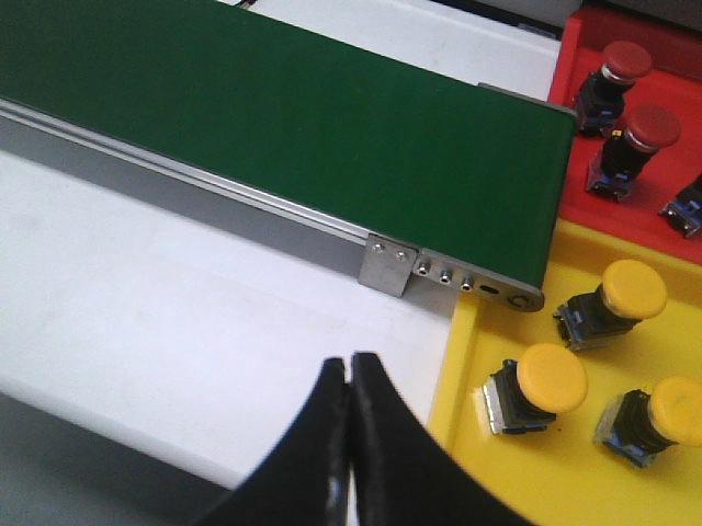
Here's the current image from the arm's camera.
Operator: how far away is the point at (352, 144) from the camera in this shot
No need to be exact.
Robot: 37 cm.
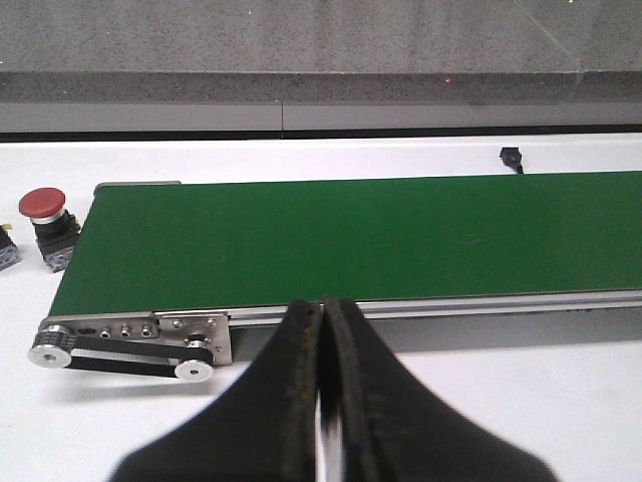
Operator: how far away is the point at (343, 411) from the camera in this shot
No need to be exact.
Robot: 8 cm.
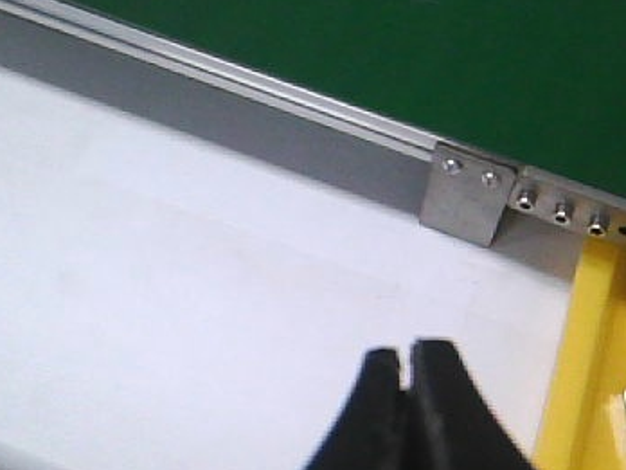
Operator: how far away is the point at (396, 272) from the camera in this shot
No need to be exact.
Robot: 38 cm.
